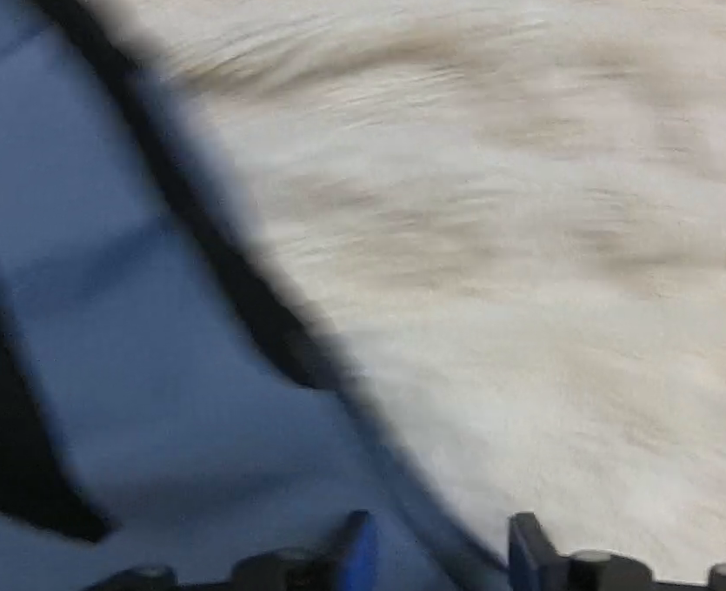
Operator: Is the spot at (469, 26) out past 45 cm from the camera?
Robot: No.
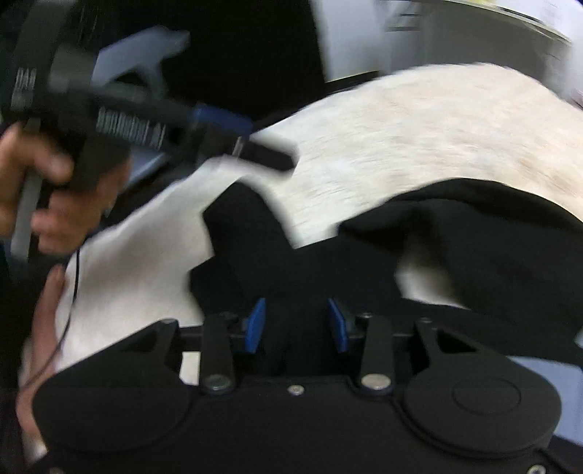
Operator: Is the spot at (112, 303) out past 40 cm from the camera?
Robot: No.
